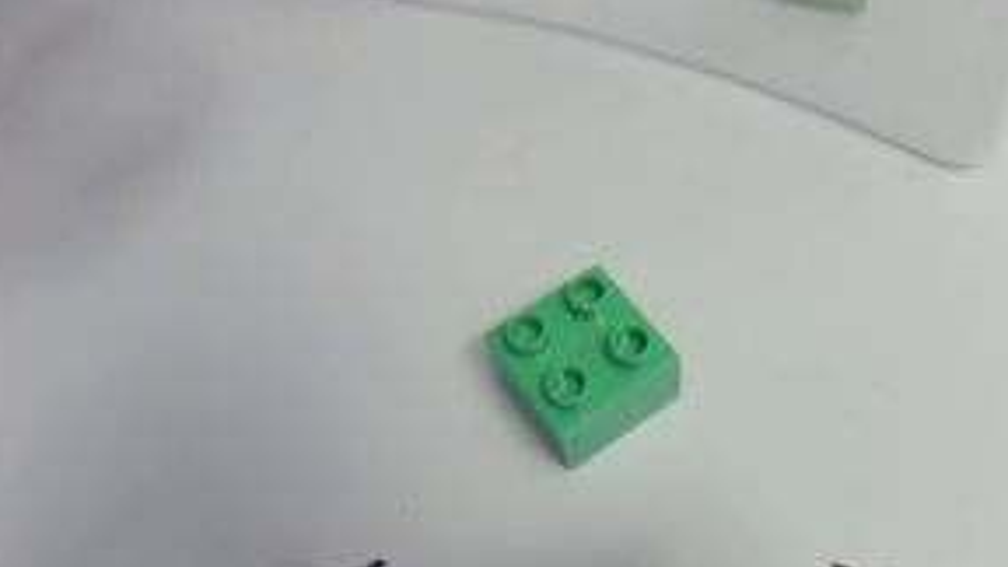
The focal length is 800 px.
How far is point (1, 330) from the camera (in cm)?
21.1
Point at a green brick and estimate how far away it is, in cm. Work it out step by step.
Position in the image: (582, 351)
Edge pixels: (524, 404), (646, 322)
Size in pixels = √((646 − 524)² + (404 − 322)²) = 147 px
Real size ≈ 3.1 cm
Depth = focal length × real size / size in pixels = 800 × 3.1 / 147 = 16.9 cm
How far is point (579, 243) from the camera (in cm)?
20.7
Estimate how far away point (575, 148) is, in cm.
22.3
